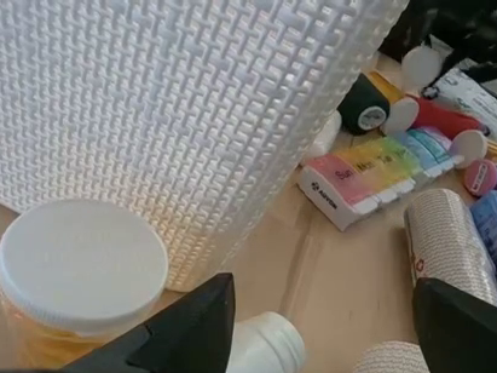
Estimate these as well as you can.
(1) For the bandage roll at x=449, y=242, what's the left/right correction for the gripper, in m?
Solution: right by 0.098 meters
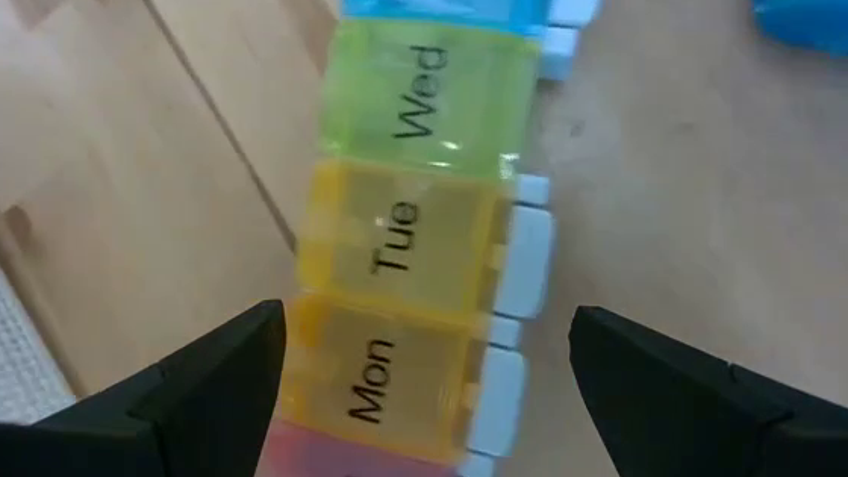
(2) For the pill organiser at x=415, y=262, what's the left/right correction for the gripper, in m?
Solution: left by 0.003 meters
